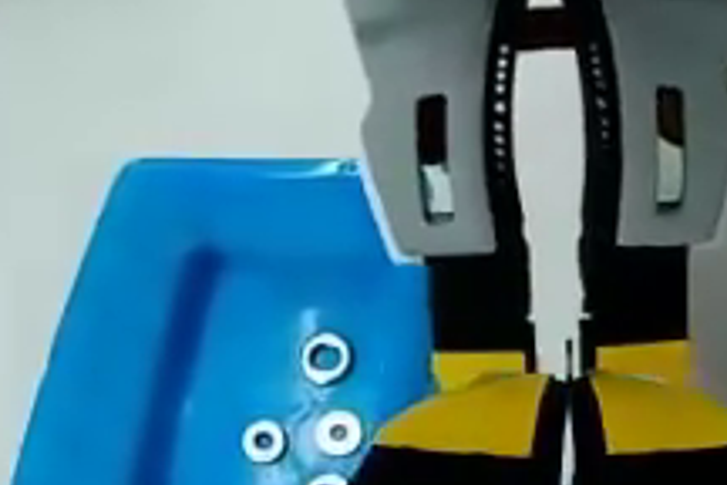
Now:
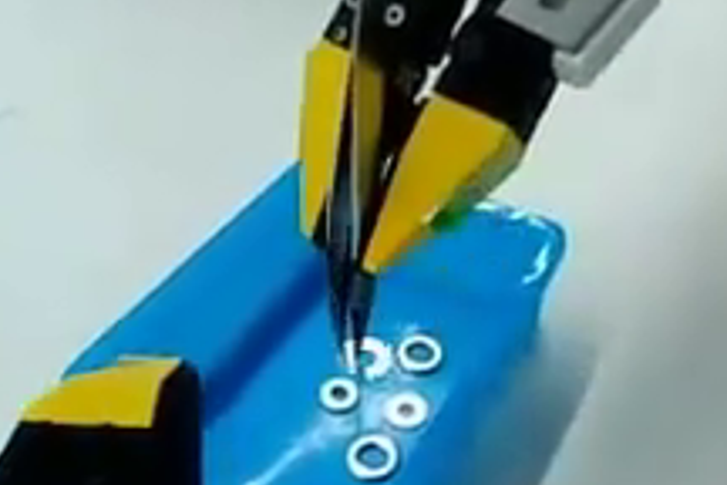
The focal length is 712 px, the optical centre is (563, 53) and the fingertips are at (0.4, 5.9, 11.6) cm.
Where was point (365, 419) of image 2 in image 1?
[302, 460]
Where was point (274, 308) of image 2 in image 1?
[163, 361]
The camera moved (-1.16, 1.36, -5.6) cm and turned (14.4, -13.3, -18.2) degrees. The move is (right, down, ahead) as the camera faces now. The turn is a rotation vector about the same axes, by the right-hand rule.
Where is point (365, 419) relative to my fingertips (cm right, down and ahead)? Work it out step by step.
Same point in image 1: (302, 460)
Lens distortion: significant, but it mostly cancels in the depth
With the camera's turn undone = (302, 460) rotated by (-14.4, 13.3, 18.2) degrees = (296, 596)
Shift in y = 596 − 419 = 177 px
Pixels from centre = 596 − 53 = 543 px
Depth = (focal length × move down − pixels from centre × move ahead) / shift = (712 × 1.36 − 543 × (-5.6)) / 177 = (968.32 − (-3040.8)) / 177 = 4009.12 / 177 = 22.7 cm
Right of the camera ≈ -7.2 cm
Down from the camera ≈ 13.3 cm
Offset = (right, down, depth) − fingertips = (-7.2, 13.3, 22.7) − (0.4, 5.9, 11.6) = (-7.6, 7.4, 11.1) cm
If I closed now, would that point be between the fingertips? no
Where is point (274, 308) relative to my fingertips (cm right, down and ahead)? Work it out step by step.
Same point in image 1: (163, 361)
Lens distortion: significant, but it mostly cancels in the depth
With the camera's turn undone = (163, 361) rotated by (-14.4, 13.3, 18.2) degrees = (222, 423)
Shift in y = 423 − 308 = 115 px
Pixels from centre = 423 − 53 = 370 px
Depth = (focal length × move down − pixels from centre × move ahead) / shift = (712 × 1.36 − 370 × (-5.6)) / 115 = (968.32 − (-2072)) / 115 = 3040.32 / 115 = 26.4 cm
Right of the camera ≈ -11.9 cm
Down from the camera ≈ 10.5 cm
Offset = (right, down, depth) − fingertips = (-11.9, 10.5, 26.4) − (0.4, 5.9, 11.6) = (-12.3, 4.6, 14.8) cm
If I closed now, would that point be between the fingertips? no
